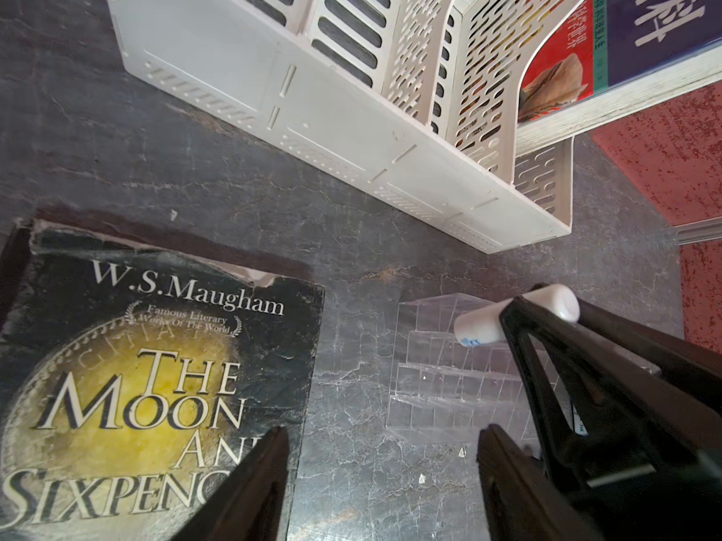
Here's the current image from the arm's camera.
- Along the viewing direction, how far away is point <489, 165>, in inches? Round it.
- 9 inches
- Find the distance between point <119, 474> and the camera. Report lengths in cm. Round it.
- 15 centimetres
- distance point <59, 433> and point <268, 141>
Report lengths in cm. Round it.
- 19 centimetres
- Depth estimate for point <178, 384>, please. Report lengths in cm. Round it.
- 17 centimetres
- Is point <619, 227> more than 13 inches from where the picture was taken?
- Yes
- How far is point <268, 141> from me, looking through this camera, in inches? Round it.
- 9 inches
